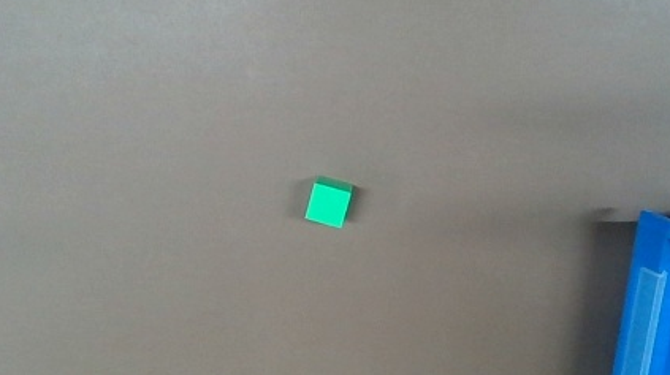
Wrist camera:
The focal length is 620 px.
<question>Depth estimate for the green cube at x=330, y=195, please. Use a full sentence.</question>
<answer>The estimated depth of the green cube at x=330, y=195 from the camera is 55.9cm.</answer>
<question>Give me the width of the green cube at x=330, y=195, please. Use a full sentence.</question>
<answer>A grasp on the green cube at x=330, y=195 requires a jaw opening of about 3.6cm.</answer>
